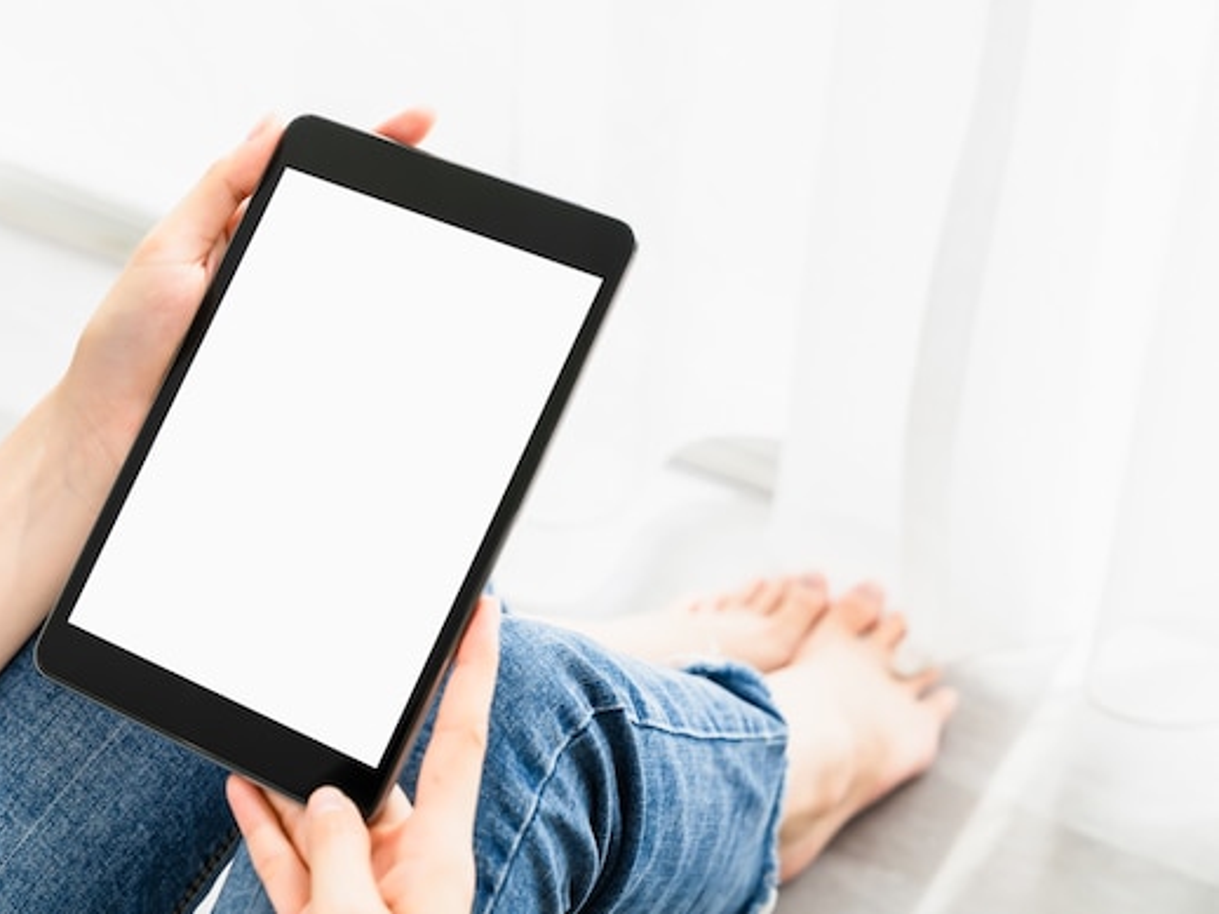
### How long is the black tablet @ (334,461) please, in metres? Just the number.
0.195

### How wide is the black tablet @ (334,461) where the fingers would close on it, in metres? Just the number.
0.113

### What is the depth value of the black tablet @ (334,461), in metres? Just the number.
0.818

